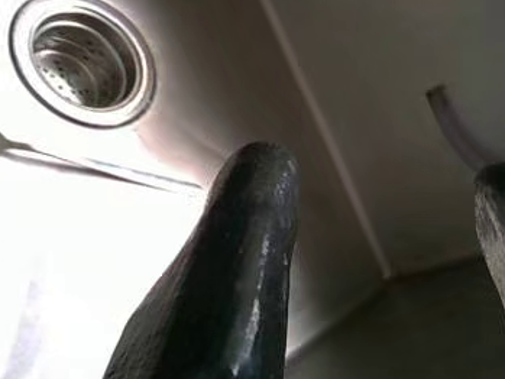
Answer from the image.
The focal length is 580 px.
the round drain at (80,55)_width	10.4 cm.
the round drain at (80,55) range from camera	42.2 cm.
